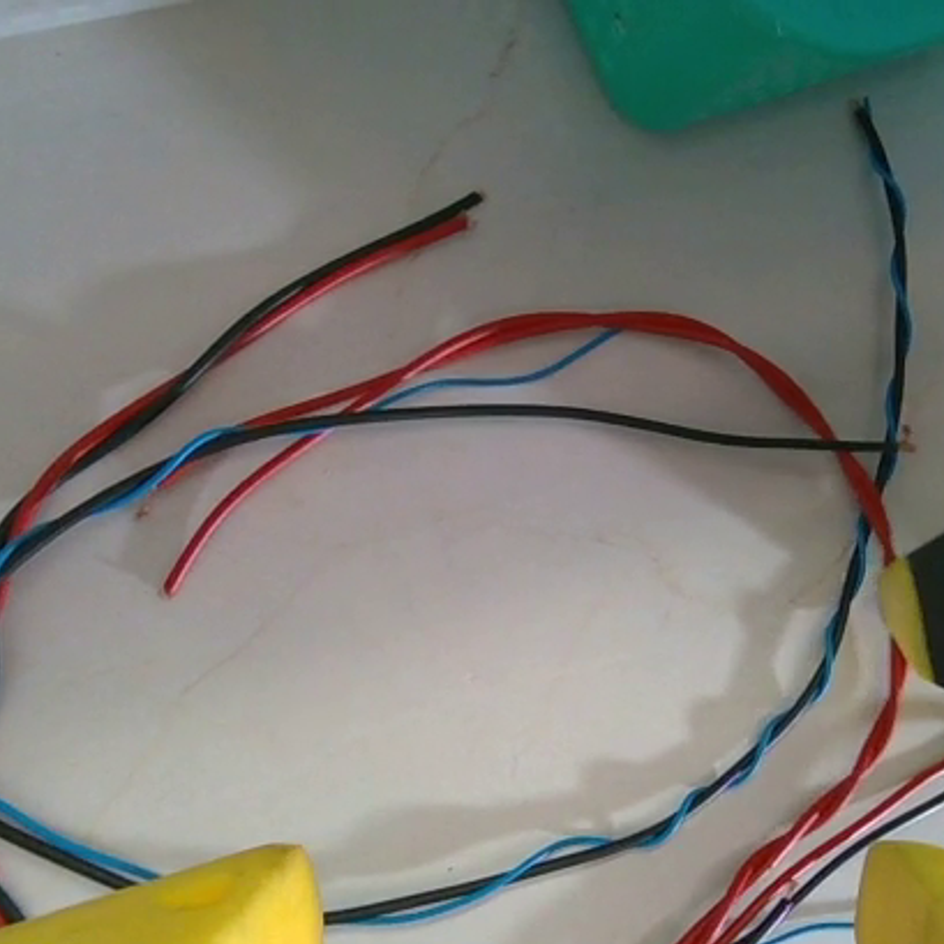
Alignment to the teal basket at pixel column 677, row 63, two components please: lateral and vertical. Use millimeters.
Answer: 23 millimeters right, 84 millimeters up.
How far does the camera sit from the teal basket, in millimeters?
Answer: About 224 millimeters.
